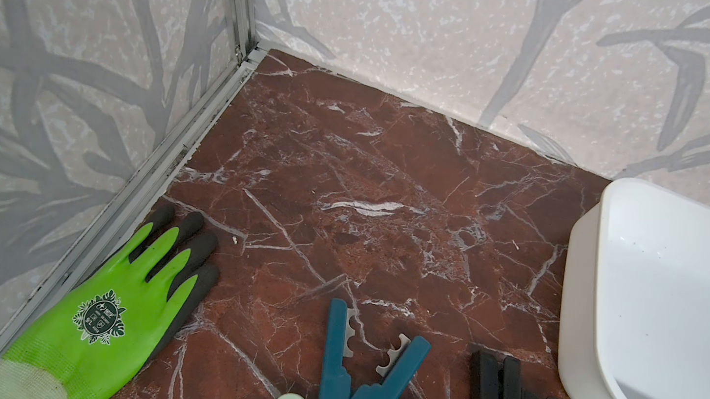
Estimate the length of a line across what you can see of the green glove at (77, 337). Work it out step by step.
Real size ≈ 9.1 cm
Edges: (50, 310), (123, 385)
Size in pixels = √((123 - 50)² + (385 - 310)²) = 105 px
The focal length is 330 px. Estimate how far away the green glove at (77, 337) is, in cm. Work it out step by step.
Depth = focal length × real size / size in pixels = 330 × 9.1 / 105 = 28.6 cm
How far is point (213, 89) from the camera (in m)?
0.493
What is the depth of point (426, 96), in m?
0.494
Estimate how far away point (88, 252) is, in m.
0.372
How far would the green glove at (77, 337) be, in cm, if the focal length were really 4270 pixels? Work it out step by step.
Depth = focal length × real size / size in pixels = 4270 × 9.1 / 105 = 370.1 cm
